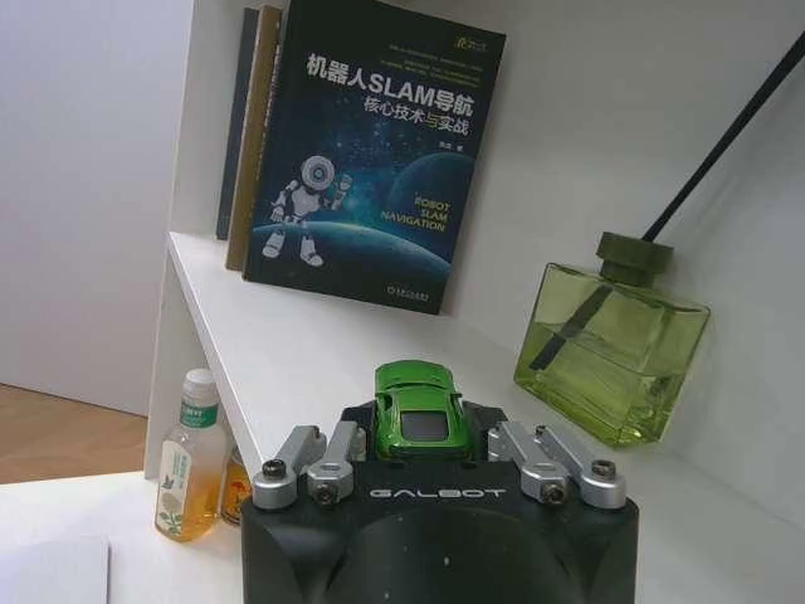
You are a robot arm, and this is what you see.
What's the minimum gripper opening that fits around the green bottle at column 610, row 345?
9.8 centimeters.
